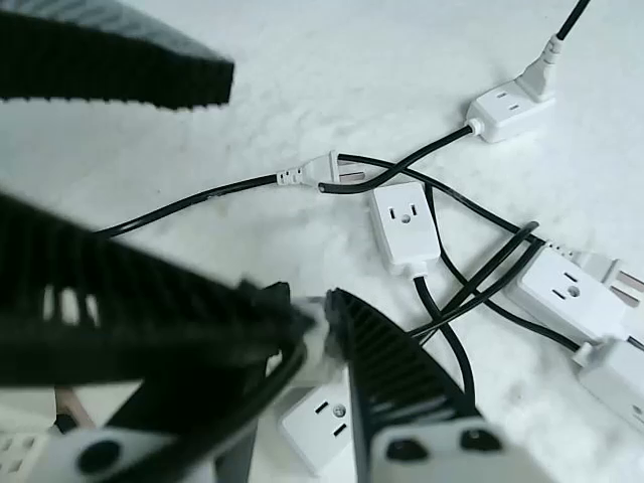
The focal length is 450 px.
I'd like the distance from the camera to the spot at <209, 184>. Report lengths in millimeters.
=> Depth: 276 mm.
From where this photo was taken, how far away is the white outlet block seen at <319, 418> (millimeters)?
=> Roughly 197 mm.
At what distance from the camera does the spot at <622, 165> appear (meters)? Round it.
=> Close to 0.28 m.
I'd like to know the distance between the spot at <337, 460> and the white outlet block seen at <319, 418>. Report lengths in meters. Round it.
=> Close to 0.02 m.
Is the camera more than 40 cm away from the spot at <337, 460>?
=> Nope
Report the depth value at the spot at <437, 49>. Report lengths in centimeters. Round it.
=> Roughly 33 cm.
